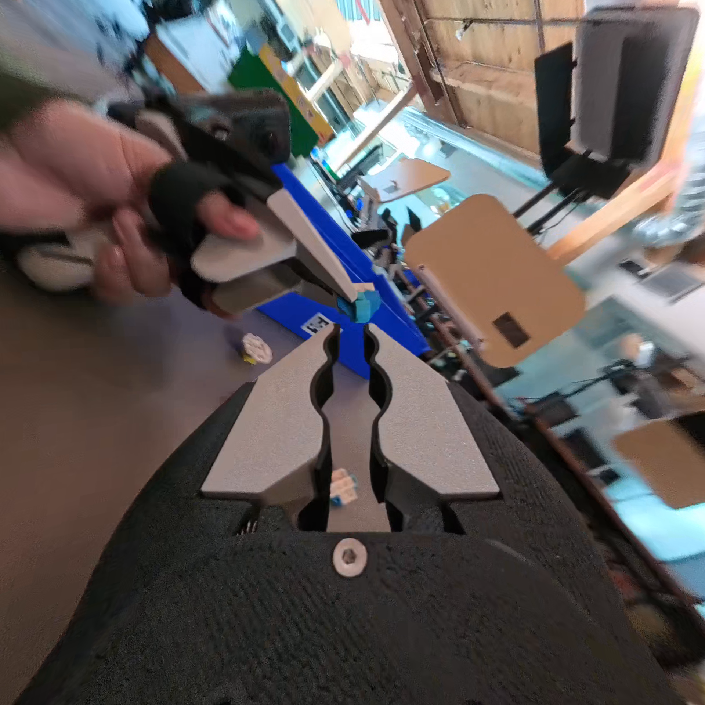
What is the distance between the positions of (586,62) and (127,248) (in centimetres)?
91.5

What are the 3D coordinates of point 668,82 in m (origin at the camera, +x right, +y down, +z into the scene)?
(0.541, -0.463, 0.507)

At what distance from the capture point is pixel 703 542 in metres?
2.483

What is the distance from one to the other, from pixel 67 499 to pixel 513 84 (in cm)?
569.6

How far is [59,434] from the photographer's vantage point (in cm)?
12.3

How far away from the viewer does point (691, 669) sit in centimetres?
118.3

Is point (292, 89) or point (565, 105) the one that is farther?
point (292, 89)

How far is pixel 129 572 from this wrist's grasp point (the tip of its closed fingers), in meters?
0.120

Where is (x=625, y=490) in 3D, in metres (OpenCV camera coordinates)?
(2.583, 1.301, 2.798)

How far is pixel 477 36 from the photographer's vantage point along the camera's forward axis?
411.9 cm

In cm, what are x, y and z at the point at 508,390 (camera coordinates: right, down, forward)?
(202.6, 49.5, 385.3)

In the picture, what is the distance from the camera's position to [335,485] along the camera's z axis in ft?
0.713

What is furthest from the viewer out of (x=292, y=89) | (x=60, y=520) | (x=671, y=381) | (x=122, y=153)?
(x=671, y=381)

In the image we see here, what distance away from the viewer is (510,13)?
3433mm

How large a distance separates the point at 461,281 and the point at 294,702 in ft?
2.151

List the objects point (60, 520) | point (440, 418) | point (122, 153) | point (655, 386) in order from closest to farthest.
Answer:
point (440, 418), point (60, 520), point (122, 153), point (655, 386)

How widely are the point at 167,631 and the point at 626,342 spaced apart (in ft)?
15.775

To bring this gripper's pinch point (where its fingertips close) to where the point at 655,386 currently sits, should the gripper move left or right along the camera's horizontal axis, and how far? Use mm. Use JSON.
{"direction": "right", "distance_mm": 1352}

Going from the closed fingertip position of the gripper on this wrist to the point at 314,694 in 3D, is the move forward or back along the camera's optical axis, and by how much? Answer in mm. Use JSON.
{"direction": "back", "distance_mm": 116}

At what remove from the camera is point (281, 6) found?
4.652 meters

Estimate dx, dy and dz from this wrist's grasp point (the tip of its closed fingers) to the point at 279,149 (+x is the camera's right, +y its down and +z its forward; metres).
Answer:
(-0.056, -0.143, 0.076)

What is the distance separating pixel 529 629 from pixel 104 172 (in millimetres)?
201

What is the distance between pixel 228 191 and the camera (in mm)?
144

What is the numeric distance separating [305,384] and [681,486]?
1.803 meters

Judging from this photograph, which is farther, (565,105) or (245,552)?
(565,105)

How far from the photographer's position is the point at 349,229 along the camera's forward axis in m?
0.937
